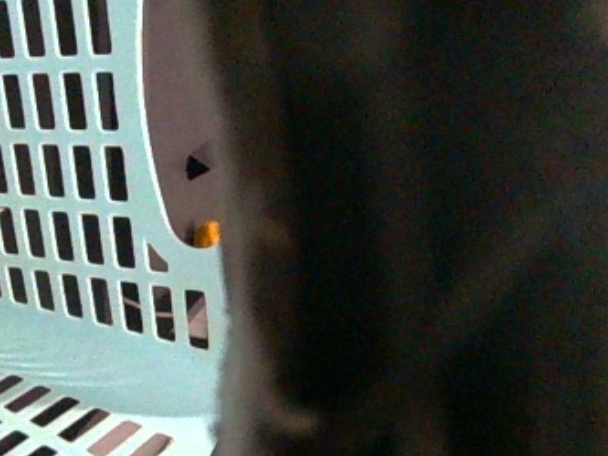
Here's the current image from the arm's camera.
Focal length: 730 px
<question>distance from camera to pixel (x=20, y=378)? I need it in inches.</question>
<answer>Around 11.8 in.</answer>
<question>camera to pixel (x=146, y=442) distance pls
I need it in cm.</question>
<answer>Roughly 27.0 cm from the viewpoint.</answer>
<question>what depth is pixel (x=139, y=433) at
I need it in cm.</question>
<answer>Estimated at 27.5 cm.</answer>
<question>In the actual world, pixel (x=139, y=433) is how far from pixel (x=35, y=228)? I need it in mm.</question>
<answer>They're about 102 mm apart.</answer>
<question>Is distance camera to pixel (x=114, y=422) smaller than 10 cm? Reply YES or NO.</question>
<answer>NO</answer>
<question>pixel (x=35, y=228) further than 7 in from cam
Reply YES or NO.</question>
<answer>YES</answer>
